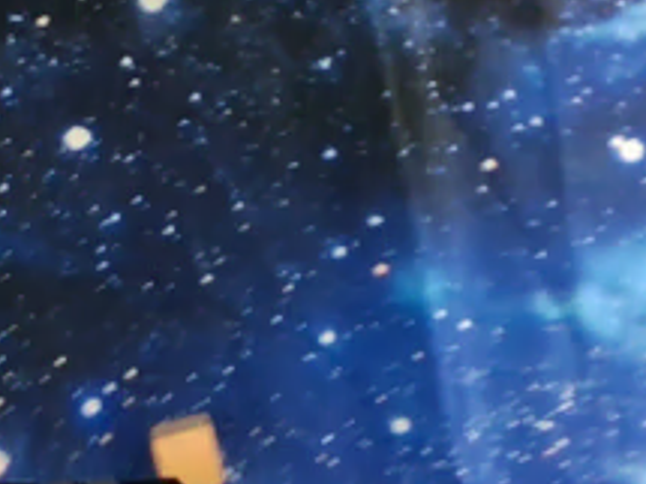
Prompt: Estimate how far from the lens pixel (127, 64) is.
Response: 44.3 cm.

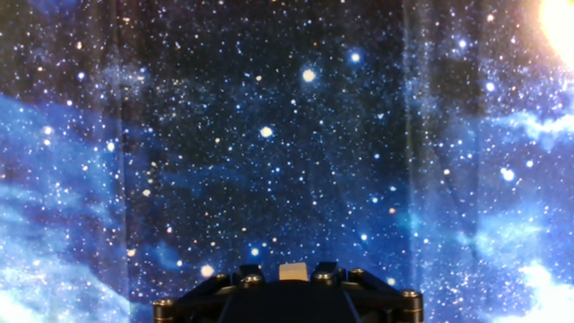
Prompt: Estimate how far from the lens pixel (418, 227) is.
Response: 30.2 cm.

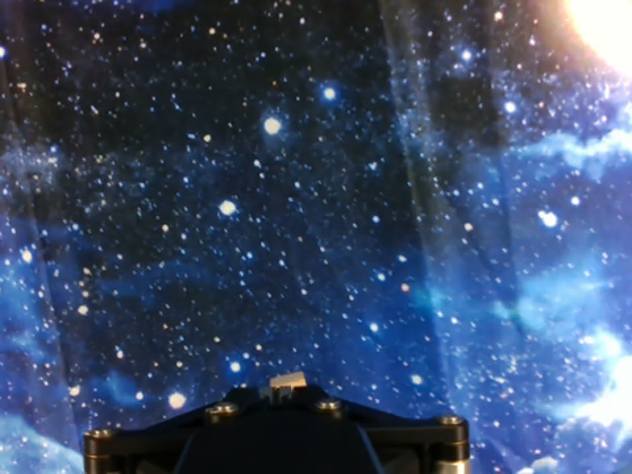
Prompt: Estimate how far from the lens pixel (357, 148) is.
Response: 33.8 cm.

